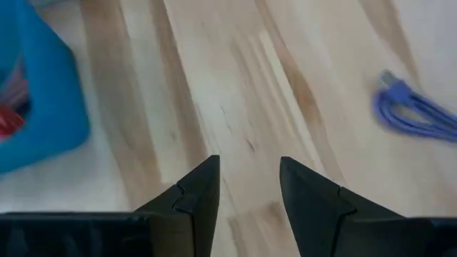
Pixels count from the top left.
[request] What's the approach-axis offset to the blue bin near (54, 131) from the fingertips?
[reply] 5.8 centimetres
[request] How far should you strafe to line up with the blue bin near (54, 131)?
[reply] 13.7 centimetres left
